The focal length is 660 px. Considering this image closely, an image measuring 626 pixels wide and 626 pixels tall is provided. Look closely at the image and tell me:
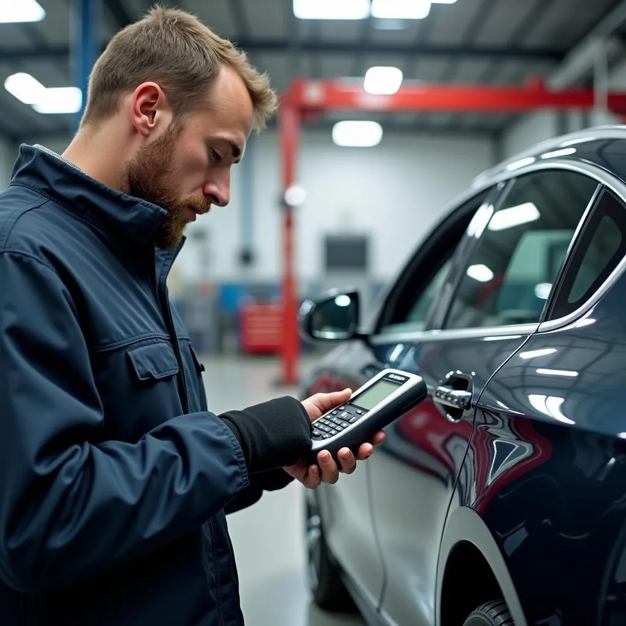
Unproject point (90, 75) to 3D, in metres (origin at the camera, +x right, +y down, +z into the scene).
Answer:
(-0.39, -0.41, 1.14)

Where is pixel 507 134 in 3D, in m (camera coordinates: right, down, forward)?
(4.18, -3.84, 14.12)

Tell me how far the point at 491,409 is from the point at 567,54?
10.6 m

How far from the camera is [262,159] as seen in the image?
13977 mm

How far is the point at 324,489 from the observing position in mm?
2305

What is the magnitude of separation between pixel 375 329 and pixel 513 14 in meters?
8.23

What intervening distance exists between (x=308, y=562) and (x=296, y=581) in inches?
3.8

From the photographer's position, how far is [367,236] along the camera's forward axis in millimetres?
13914

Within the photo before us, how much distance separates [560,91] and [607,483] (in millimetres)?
8729

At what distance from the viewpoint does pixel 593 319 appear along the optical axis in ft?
3.30

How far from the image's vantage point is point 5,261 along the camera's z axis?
821 mm

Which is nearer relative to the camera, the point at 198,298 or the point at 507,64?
the point at 507,64

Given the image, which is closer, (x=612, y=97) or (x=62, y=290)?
(x=62, y=290)

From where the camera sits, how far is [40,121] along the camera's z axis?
12914 mm

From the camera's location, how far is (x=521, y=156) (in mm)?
1630

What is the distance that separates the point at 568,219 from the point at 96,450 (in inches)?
49.2

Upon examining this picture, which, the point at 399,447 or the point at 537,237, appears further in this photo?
the point at 537,237

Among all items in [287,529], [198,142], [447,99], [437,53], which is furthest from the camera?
[437,53]

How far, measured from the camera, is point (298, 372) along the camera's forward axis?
9.45 meters

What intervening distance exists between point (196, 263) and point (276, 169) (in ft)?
8.69

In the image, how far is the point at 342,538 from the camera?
2066 mm

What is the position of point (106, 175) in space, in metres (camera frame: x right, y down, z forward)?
(-0.33, -0.22, 1.04)

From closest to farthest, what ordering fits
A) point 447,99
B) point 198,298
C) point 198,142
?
point 198,142
point 447,99
point 198,298
